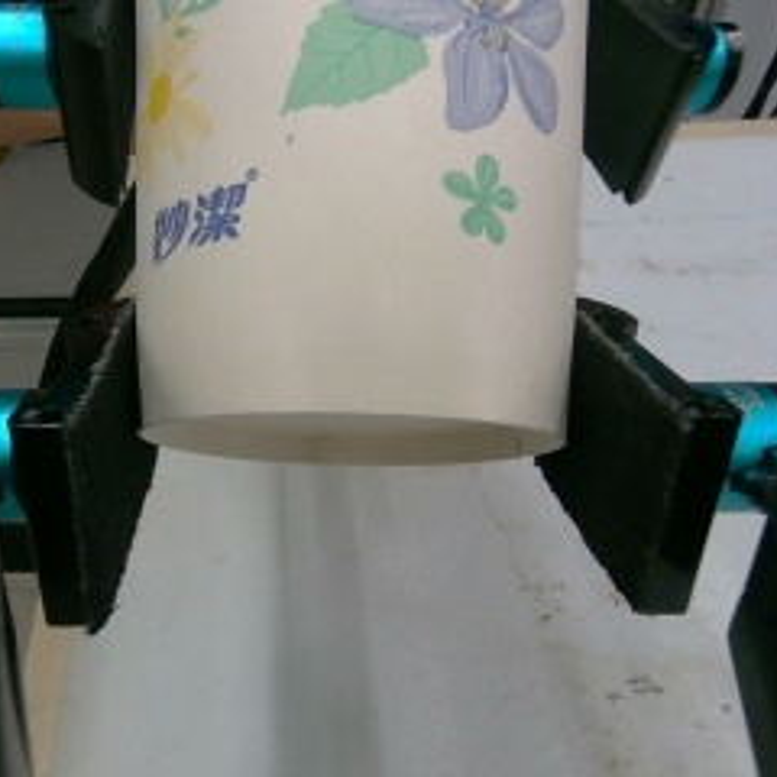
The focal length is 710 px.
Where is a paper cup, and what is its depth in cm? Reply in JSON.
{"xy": [360, 124], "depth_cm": 7.4}
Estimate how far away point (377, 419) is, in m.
0.08
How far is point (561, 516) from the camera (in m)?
0.24
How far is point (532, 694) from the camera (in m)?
0.20
